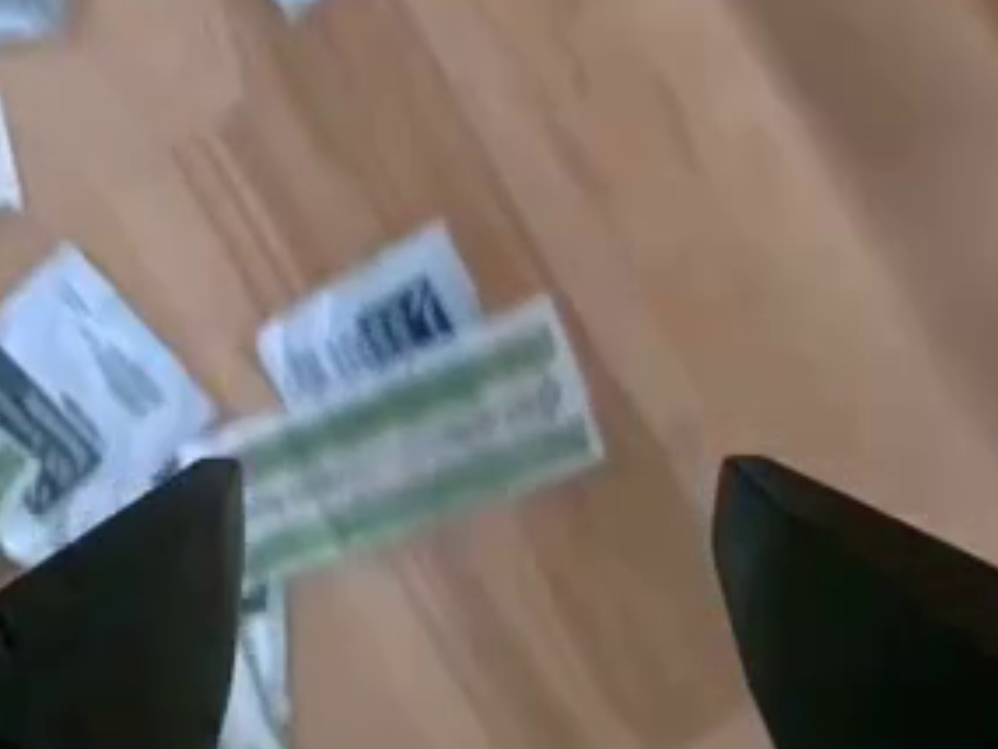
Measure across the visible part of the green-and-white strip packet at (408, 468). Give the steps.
Real size ≈ 3.3 cm
Endpoints: (373, 383), (429, 519)
Apparent size = √((429 − 373)² + (519 − 383)²) = 147 px
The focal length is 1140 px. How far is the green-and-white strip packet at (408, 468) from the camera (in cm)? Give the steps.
Depth = focal length × real size ÷ apparent size = 1140 × 3.3 ÷ 147 = 25.6 cm
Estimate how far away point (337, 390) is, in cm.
25.0
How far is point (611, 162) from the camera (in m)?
0.243
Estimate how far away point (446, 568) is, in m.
0.252
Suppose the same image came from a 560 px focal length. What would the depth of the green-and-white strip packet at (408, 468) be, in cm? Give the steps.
Depth = focal length × real size ÷ apparent size = 560 × 3.3 ÷ 147 = 12.6 cm
